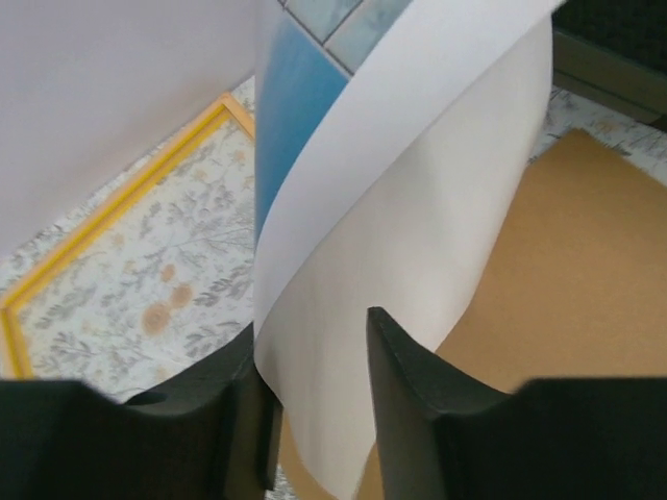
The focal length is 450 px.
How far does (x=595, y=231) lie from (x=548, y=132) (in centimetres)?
10.8

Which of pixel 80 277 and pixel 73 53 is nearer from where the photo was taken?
pixel 73 53

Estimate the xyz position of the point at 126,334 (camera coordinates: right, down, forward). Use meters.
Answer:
(-0.241, 0.099, 0.519)

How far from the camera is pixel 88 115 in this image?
21.51 inches

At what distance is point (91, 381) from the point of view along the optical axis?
1.679 ft

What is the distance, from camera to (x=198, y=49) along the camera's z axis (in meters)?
0.549

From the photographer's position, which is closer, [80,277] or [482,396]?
[482,396]

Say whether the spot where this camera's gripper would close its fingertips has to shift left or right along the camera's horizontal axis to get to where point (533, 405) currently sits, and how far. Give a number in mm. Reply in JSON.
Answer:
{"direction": "right", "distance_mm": 20}

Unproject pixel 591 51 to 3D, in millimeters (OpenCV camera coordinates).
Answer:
(165, -127, 285)

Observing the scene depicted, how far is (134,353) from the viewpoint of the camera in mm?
505

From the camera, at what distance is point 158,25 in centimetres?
50.6

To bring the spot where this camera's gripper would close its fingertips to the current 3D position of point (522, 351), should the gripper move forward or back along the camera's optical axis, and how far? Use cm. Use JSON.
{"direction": "forward", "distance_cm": 21.0}

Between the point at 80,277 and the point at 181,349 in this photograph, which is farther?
the point at 80,277

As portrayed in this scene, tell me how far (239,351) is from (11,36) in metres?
0.520

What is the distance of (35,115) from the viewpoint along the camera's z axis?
1.699 feet

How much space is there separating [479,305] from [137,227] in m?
0.434

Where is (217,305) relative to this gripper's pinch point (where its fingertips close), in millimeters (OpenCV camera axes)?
(-125, 40, 339)

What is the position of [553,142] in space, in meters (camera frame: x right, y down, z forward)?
(0.206, -0.101, 0.417)

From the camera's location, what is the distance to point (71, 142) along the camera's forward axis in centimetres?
56.3

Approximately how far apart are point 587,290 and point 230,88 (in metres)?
0.496

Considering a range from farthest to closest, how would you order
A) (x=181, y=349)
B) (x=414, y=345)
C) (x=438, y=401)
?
(x=181, y=349)
(x=414, y=345)
(x=438, y=401)

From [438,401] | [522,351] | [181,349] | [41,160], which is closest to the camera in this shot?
[438,401]

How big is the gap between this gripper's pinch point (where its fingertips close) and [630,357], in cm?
29.5

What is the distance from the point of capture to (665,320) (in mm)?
331

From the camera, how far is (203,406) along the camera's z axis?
64mm

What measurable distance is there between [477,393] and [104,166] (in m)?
0.652

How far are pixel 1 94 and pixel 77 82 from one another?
76mm
